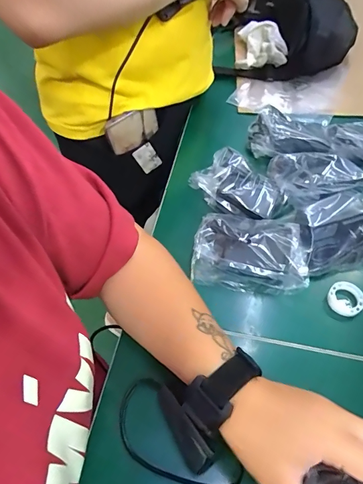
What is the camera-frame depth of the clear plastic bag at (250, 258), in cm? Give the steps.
Edge pixels: (192, 247), (308, 262)
Physical span across the view ≈ 12.6 cm
Span in the image = √((308 − 192)² + (262 − 247)²) = 117 px
Focal length ≈ 370 px
Distance = focal length × physical span / span in the image = 370 × 12.6 / 117 = 39.8 cm
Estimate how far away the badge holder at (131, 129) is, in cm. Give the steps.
Edge pixels: (108, 140), (157, 120)
Physical span across the view ≈ 7.3 cm
Span in the image = √((157 − 108)² + (140 − 120)²) = 53 px
Distance = focal length × physical span / span in the image = 370 × 7.3 / 53 = 51.0 cm
